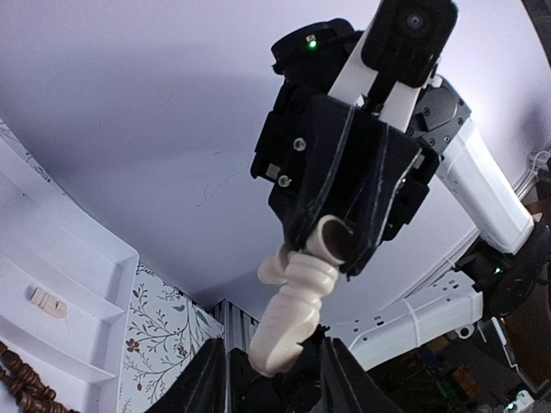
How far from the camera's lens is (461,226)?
0.561 meters

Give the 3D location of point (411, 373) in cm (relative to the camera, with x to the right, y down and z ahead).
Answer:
(154.2, 192.0, 265.2)

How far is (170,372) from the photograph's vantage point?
288 millimetres

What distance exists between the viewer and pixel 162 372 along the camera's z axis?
10.94 inches

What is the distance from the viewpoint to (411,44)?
0.367 ft

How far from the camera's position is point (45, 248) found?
255 millimetres

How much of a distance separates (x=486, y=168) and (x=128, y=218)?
0.493 m

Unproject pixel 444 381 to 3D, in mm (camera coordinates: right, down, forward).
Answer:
(1775, 1858, 2290)

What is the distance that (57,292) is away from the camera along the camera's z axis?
231mm

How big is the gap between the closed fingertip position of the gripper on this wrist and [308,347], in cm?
25.5

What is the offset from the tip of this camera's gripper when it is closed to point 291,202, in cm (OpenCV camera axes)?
(0.9, -5.2, 5.3)

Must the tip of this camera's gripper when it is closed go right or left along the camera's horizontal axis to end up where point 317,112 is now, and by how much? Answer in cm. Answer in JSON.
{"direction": "right", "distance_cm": 1.9}

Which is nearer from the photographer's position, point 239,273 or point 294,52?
point 294,52

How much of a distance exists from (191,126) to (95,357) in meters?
0.325

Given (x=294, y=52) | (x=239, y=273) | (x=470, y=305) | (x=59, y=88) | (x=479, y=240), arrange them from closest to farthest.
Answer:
(x=294, y=52), (x=470, y=305), (x=479, y=240), (x=59, y=88), (x=239, y=273)

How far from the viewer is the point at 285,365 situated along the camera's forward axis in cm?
7.6

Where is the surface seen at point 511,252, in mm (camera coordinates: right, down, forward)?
(279, 59, 262)

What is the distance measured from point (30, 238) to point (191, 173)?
0.250 metres

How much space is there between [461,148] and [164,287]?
0.414 meters

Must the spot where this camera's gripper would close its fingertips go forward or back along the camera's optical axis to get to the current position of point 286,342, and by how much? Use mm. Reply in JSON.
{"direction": "back", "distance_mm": 18}

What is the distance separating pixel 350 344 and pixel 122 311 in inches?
9.72

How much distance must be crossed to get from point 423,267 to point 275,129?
56.1 cm

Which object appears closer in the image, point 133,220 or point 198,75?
point 198,75

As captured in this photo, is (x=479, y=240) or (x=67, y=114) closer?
(x=479, y=240)

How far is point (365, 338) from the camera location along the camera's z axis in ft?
0.954

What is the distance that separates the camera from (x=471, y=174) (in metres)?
0.236

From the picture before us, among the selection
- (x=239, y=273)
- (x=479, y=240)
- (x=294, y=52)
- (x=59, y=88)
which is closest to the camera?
(x=294, y=52)
